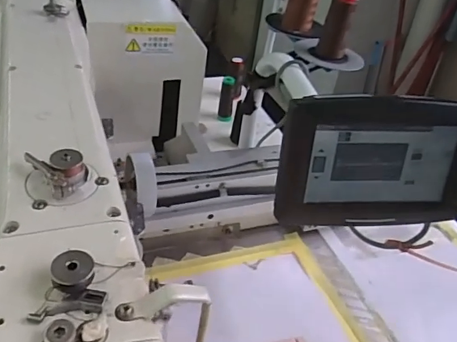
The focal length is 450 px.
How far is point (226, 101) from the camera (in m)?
1.140
